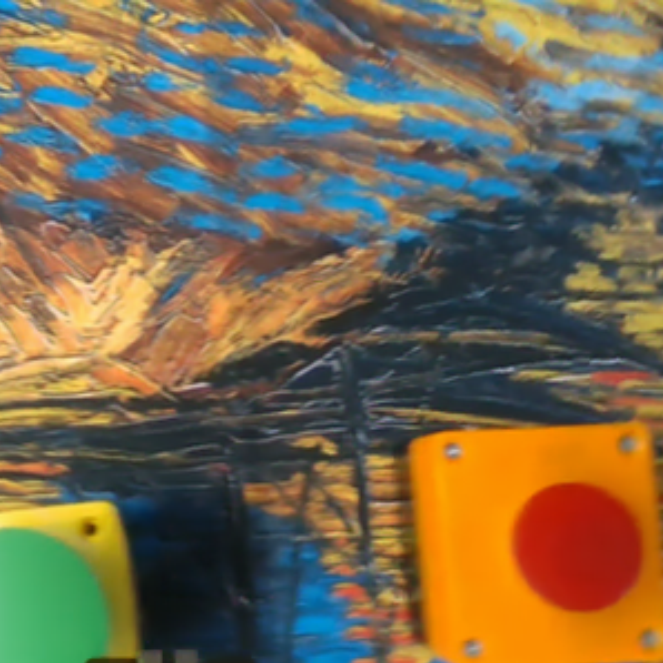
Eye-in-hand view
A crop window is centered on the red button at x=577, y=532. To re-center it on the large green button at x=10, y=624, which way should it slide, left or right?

Left.

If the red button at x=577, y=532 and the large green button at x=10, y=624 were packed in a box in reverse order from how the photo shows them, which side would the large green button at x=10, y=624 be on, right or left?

Right.

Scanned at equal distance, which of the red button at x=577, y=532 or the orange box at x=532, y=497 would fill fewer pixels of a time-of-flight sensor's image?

The red button.

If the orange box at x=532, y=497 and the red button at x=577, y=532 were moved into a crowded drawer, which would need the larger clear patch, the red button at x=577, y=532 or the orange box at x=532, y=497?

The orange box.

